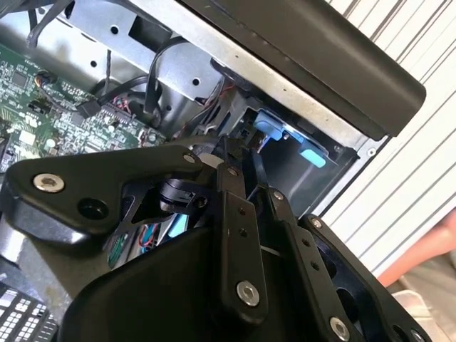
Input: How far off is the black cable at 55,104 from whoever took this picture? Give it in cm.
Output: 26.8
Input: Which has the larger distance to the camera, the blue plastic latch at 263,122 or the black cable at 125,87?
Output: black cable
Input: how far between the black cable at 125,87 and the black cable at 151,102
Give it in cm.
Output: 7.4
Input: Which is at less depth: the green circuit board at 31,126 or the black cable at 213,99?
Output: black cable
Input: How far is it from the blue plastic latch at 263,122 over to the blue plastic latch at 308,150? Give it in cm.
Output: 3.1
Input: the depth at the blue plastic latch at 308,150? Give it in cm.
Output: 16.0
